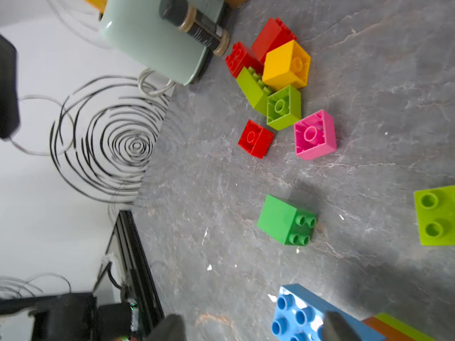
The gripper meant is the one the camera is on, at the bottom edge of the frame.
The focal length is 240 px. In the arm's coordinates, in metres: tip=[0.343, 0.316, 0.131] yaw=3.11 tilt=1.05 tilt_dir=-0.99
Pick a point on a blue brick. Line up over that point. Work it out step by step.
Blue brick: at (297, 326)
Spot straight below the gripper: (369, 302)
Gap right in the picture: about -0.025 m
Gap up in the picture: about -0.012 m
Picture right, in the arm's axes = (cos(yaw), sin(yaw)) = (cos(3.11), sin(3.11)) = (-1.000, 0.032)
Picture up, in the arm's axes = (-sin(yaw), cos(yaw)) = (-0.032, -1.000)
Move = gap right * picture right + gap up * picture up = -0.025 * (-1.000, 0.032) + (-0.012) * (-0.032, -1.000) = (0.025, 0.011) m
Target = tip + move = (0.343, 0.316) + (0.025, 0.011) = (0.368, 0.327) m
Length of the move = sqrt(0.025^2 + 0.011^2) = 0.027 m
Lined up already (within 0.02 m)? 0.027 >= 0.02, so no
